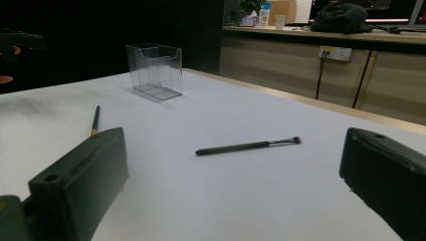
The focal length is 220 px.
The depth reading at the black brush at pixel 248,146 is two hundred ninety-seven millimetres.
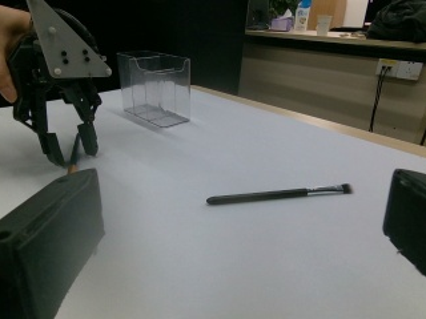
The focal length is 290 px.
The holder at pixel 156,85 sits four hundred twenty-five millimetres from the camera.
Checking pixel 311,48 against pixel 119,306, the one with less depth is pixel 119,306.
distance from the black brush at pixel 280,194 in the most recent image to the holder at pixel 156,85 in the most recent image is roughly two hundred forty-nine millimetres
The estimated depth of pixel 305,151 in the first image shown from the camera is two hundred ninety-two millimetres.
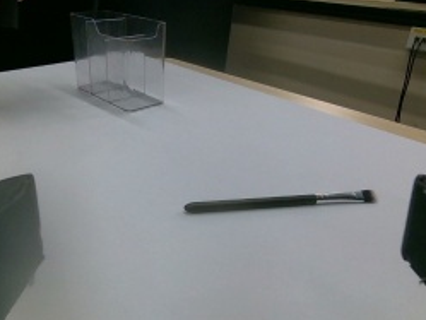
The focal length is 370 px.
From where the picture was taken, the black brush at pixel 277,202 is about two hundred eighty-six millimetres away.
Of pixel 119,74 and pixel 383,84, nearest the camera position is pixel 119,74.
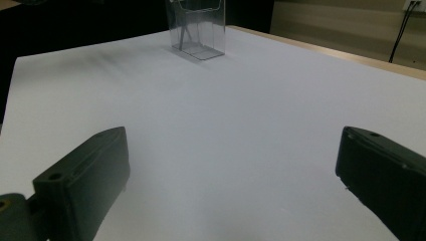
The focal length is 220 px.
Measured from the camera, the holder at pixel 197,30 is three hundred seventy-nine millimetres away.
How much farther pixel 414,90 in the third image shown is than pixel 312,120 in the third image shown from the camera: nine hundred eighty-one millimetres.
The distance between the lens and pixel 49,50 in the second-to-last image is eight hundred ninety-one millimetres.
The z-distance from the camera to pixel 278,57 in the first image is one thousand five hundred eighty millimetres.
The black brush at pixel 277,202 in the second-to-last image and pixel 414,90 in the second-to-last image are one thousand three hundred seventy-six millimetres apart.
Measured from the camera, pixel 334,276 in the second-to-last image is two hundred twenty-five millimetres away.
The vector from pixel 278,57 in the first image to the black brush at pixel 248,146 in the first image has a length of one thousand four hundred forty millimetres.
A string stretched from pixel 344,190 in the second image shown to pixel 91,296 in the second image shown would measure two hundred forty-eight millimetres.
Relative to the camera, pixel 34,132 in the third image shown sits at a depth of three hundred seventy-seven millimetres.
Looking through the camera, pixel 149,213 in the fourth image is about one hundred fifty-eight millimetres away.
